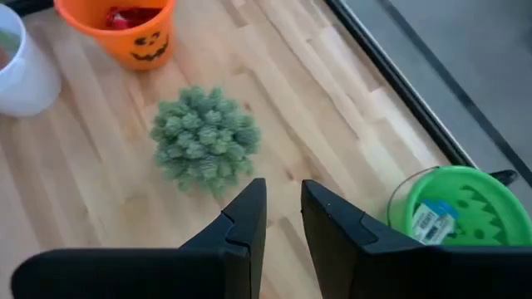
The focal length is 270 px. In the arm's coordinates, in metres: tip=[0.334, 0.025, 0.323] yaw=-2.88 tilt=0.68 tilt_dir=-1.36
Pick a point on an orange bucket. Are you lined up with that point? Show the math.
Orange bucket: at (139, 46)
Spot straight below the gripper: (263, 227)
Error right in the picture ≈ -0.192 m
Error up in the picture ≈ 0.258 m
Picture right, in the arm's axes = (cos(yaw), sin(yaw)) = (cos(-2.88), sin(-2.88)) = (-0.966, -0.259)
Picture up, in the arm's axes = (-sin(yaw), cos(yaw)) = (0.259, -0.966)
Move = error right × picture right + error up × picture up = -0.192 × (-0.966, -0.259) + 0.258 × (0.259, -0.966) = (0.252, -0.200) m
New position = tip + move = (0.334, 0.025) + (0.252, -0.200) = (0.586, -0.175) m
Length of the move = √(0.252² + (-0.200)²) = 0.322 m
Lined up (within 0.02 m)? 0.322 ≥ 0.02, so no
